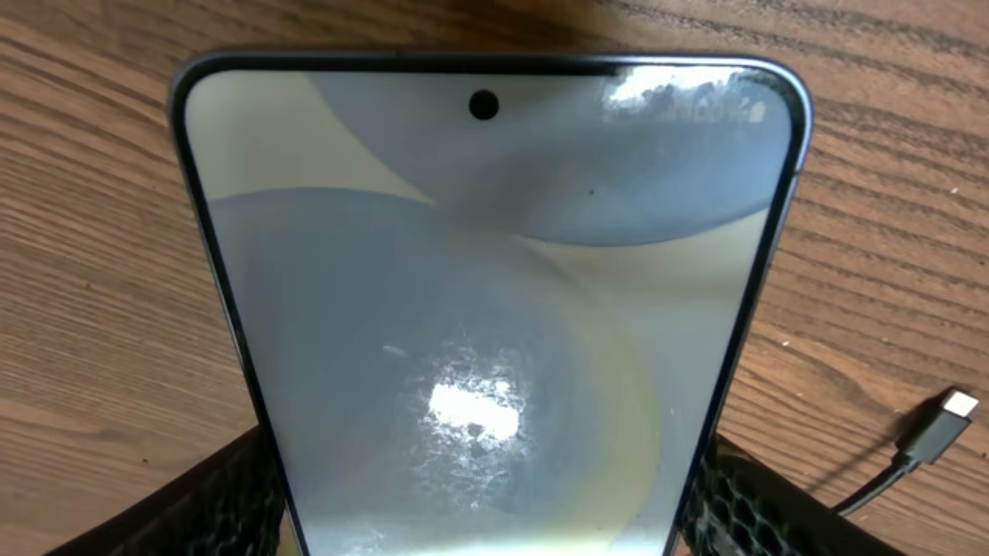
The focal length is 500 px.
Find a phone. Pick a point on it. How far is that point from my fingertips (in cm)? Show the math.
Where the fingertips would meet: pixel (490, 456), depth ≈ 9.5 cm
Phone: pixel (492, 218), depth ≈ 6.4 cm
Ahead = object depth - fingertip depth = 6.4 - 9.5 = -3.1 cm
Right of the fingertips ≈ 0.1 cm
Down from the fingertips ≈ -4.1 cm
Total distance = sqrt(ahead^2 + right^2 + down^2) = sqrt((-3.1)^2 + 0.1^2 + (-4.1)^2) = 5.1 cm
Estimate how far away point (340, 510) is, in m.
0.092
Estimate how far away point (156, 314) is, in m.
0.171
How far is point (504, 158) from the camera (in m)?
0.061
